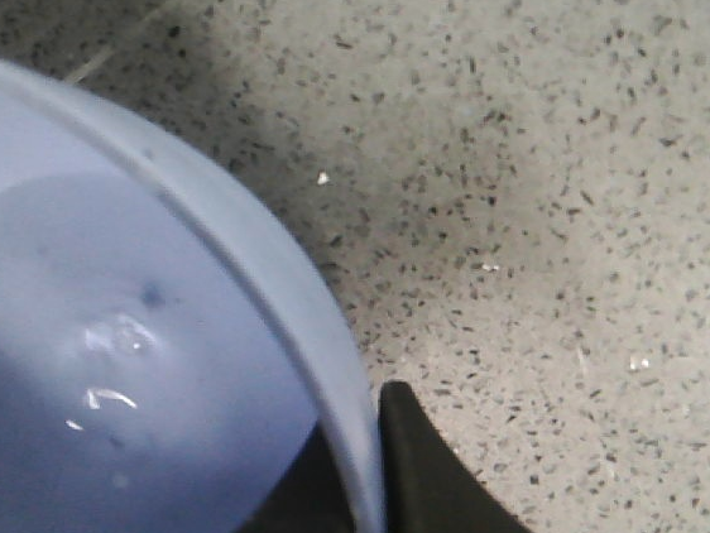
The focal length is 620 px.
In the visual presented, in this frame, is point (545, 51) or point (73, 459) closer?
point (545, 51)

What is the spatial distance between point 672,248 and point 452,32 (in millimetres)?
68

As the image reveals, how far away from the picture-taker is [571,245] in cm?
14.0

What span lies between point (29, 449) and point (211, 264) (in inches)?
2.91

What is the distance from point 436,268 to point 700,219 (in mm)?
58

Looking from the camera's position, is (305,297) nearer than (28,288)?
Yes

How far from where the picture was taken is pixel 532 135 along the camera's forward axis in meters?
0.137

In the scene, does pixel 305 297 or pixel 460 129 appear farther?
pixel 460 129

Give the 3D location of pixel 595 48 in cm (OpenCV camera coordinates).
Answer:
(5.1, -4.6, 13.1)

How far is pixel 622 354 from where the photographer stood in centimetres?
14.3

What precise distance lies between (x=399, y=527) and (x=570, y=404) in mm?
85

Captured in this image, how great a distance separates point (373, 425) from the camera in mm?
99

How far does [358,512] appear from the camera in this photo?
0.259 ft

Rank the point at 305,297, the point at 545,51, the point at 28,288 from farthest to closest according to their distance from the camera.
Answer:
1. the point at 28,288
2. the point at 545,51
3. the point at 305,297

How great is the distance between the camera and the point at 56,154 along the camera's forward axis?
142 mm

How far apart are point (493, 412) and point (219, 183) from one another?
88 mm

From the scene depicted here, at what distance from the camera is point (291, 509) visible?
75 millimetres

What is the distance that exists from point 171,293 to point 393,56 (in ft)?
0.252

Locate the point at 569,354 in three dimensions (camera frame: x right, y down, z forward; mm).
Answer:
(51, 21, 145)

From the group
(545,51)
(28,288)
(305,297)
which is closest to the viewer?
(305,297)

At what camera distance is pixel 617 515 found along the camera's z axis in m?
0.151

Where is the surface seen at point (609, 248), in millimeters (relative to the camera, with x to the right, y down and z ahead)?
(57, -4, 139)

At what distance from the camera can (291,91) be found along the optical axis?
0.145 metres
